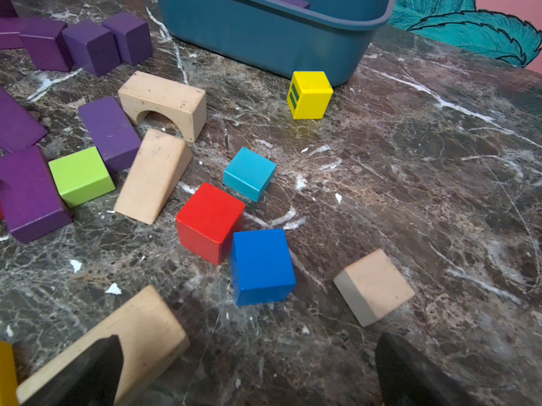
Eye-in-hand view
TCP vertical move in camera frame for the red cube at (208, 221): Up
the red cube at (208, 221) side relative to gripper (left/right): Left
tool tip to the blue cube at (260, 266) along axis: 45 mm
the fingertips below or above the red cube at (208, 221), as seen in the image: Below
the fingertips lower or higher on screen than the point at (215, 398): Higher
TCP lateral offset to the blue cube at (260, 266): Right: 7 mm
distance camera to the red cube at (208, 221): 145 mm
